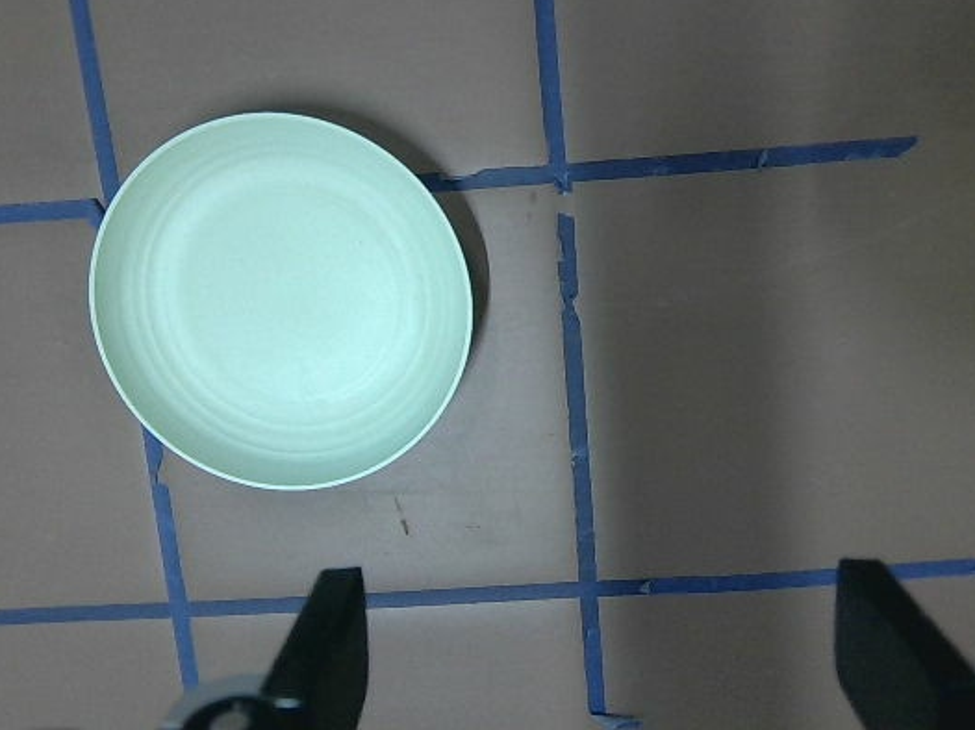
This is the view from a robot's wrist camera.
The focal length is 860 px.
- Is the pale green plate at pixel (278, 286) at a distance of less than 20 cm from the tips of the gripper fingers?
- no
